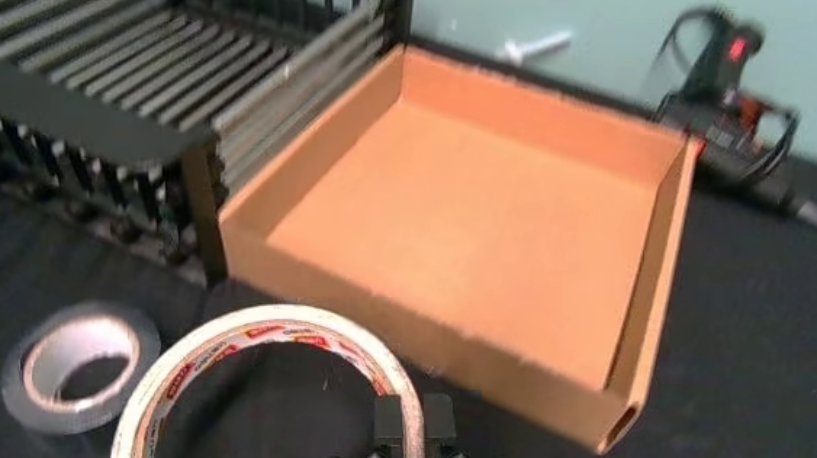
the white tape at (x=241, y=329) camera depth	19.4 cm.
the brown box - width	20.2 cm.
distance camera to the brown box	33.5 cm.
